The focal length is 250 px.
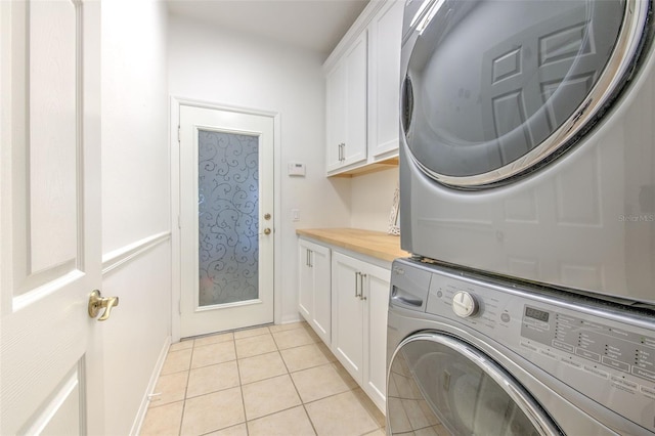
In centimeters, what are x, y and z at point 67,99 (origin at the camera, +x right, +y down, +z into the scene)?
(-54, -24, 53)

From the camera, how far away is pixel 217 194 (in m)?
2.25

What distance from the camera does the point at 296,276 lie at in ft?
8.18

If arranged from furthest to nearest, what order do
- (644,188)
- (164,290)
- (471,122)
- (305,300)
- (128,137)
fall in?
(305,300) → (164,290) → (128,137) → (471,122) → (644,188)

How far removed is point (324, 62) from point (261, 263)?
6.67 feet

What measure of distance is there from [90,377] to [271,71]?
2.52 metres

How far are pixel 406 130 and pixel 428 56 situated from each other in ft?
0.63

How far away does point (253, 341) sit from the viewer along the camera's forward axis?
213 cm

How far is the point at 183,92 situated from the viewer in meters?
2.14

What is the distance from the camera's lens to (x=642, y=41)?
0.34 m

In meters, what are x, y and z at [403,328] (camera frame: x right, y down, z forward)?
(0.22, 0.32, 0.73)

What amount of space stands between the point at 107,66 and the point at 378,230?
6.41ft

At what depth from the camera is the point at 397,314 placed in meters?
0.75

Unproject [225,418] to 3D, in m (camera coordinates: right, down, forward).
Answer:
(-0.54, 1.06, 1.35)

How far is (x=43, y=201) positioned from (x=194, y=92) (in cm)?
210

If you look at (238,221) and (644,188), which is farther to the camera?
(238,221)

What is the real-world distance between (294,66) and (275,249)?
5.86 feet

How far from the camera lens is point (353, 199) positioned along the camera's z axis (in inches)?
105

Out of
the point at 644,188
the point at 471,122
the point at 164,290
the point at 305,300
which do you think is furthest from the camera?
the point at 305,300

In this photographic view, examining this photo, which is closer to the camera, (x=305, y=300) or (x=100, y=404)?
(x=100, y=404)

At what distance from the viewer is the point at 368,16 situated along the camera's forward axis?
174 centimetres

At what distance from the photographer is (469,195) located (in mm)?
570
